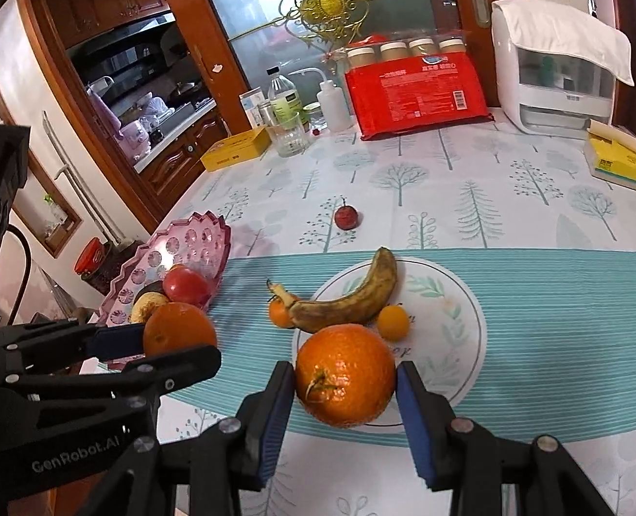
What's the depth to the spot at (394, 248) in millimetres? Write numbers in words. three hundred sixty-two millimetres
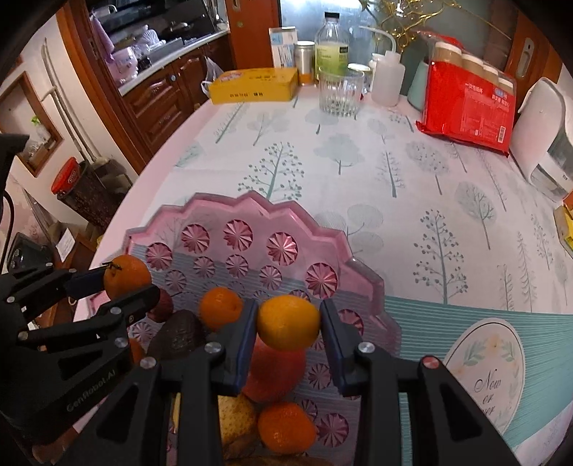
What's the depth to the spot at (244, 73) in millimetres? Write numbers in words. four hundred millimetres
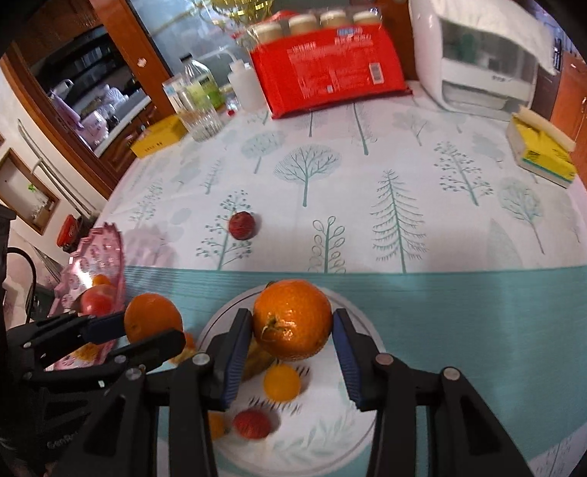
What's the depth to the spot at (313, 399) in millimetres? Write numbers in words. one hundred seventy millimetres
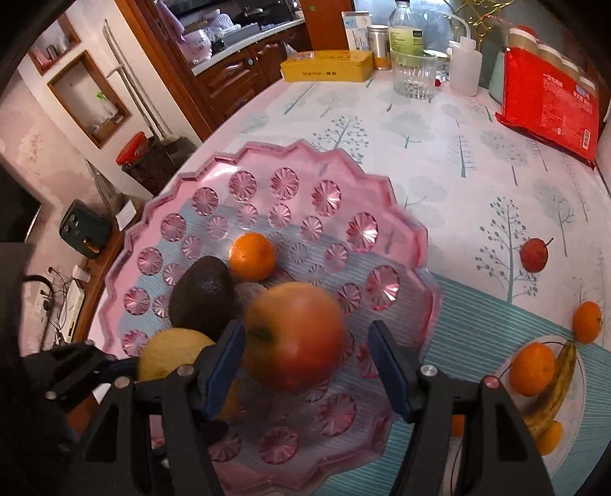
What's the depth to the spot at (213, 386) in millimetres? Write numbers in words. seventy-one millimetres
